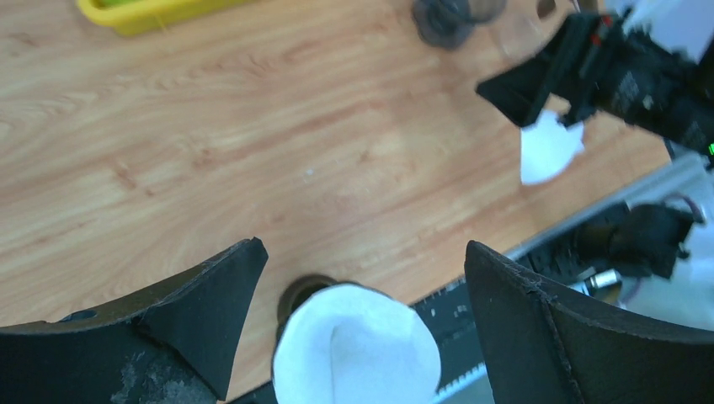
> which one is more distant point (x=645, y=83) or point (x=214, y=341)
point (x=645, y=83)
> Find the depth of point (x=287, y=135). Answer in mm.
459
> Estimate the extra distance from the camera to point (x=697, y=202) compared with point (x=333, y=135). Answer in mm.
146
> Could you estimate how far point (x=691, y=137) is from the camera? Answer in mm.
272
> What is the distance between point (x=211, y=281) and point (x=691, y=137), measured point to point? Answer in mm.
344
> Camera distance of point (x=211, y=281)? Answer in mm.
103
